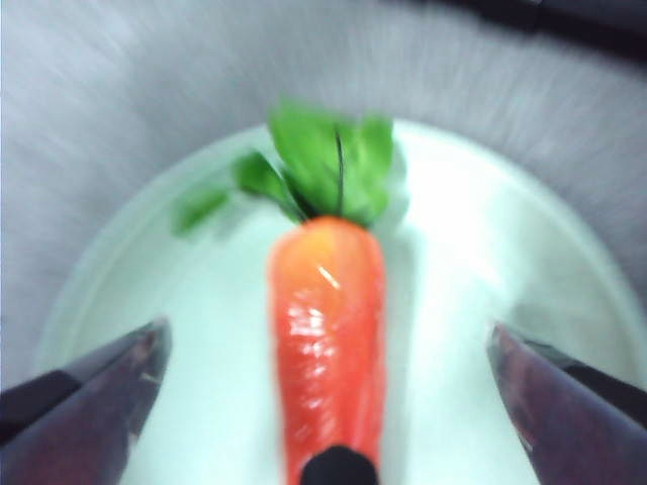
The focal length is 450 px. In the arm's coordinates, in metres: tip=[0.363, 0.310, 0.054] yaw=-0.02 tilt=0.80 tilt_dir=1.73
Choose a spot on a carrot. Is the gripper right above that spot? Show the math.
Carrot: pixel (329, 323)
Going straight down, the gripper lands at: (331, 329)
Gap right in the image: about 0.000 m
Gap up in the image: about 0.001 m
Image right, in the arm's axes = (cos(yaw), sin(yaw)) = (cos(-0.02), sin(-0.02)) = (1.000, -0.020)
Image up, in the arm's axes = (-sin(yaw), cos(yaw)) = (0.020, 1.000)
Move = gap right * image right + gap up * image up = 0.000 * (1.000, -0.020) + 0.001 * (0.020, 1.000) = (0.000, 0.001) m
Target = tip + move = (0.363, 0.310) + (0.000, 0.001) = (0.363, 0.311) m
Length of the move = sqrt(0.000^2 + 0.001^2) = 0.001 m
Lined up (within 0.02 m)? 0.001 < 0.02, so yes
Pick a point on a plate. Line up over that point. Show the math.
Plate: pixel (485, 284)
Going straight down, the gripper lands at: (331, 329)
Gap right in the image: about 0.052 m
Gap up in the image: about 0.023 m
Image right, in the arm's axes = (cos(yaw), sin(yaw)) = (cos(-0.02), sin(-0.02)) = (1.000, -0.020)
Image up, in the arm's axes = (-sin(yaw), cos(yaw)) = (0.020, 1.000)
Move = gap right * image right + gap up * image up = 0.052 * (1.000, -0.020) + 0.023 * (0.020, 1.000) = (0.052, 0.022) m
Target = tip + move = (0.363, 0.310) + (0.052, 0.022) = (0.415, 0.332) m
Length of the move = sqrt(0.052^2 + 0.022^2) = 0.056 m
Lined up before the move (within 0.02 m)? 0.056 >= 0.02, so no
